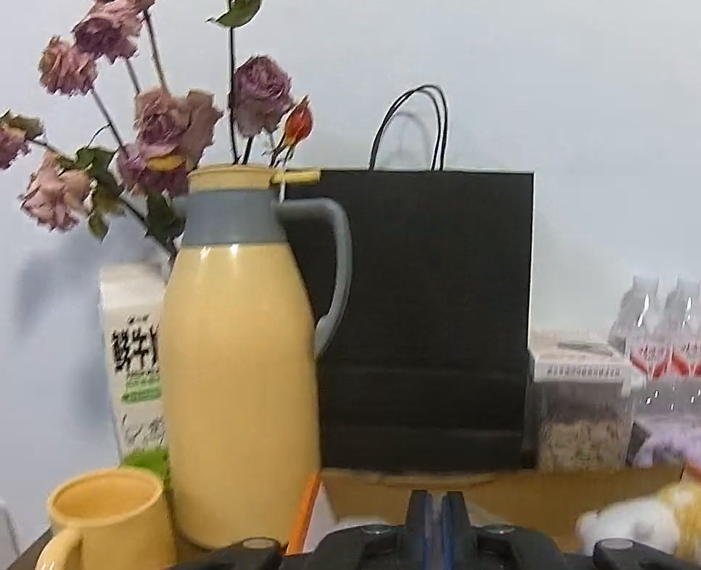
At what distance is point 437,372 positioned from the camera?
0.54 m

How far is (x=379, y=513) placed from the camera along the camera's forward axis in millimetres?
416

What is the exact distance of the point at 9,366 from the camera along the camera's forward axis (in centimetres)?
73.2

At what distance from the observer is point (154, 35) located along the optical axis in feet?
2.17

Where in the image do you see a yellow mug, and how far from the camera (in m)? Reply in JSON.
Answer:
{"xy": [103, 543], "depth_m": 0.318}

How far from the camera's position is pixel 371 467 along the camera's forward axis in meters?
0.55

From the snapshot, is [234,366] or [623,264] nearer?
[234,366]

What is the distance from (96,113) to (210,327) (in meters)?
0.47

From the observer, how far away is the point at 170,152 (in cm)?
45.8

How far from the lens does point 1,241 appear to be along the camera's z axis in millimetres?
720

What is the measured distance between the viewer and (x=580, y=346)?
53.0 cm

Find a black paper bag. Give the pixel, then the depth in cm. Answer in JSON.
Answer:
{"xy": [427, 321], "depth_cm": 54.1}

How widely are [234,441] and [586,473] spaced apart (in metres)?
0.29

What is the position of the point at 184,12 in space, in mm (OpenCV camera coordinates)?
(-238, -378, 657)

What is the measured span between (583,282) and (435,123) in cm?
26.5

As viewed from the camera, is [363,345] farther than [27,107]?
No

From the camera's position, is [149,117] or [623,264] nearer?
[149,117]

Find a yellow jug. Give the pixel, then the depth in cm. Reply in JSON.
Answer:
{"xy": [239, 380], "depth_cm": 40.8}

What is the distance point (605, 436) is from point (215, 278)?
41.1cm

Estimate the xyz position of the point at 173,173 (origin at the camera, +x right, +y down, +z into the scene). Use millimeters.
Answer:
(-163, -105, 471)
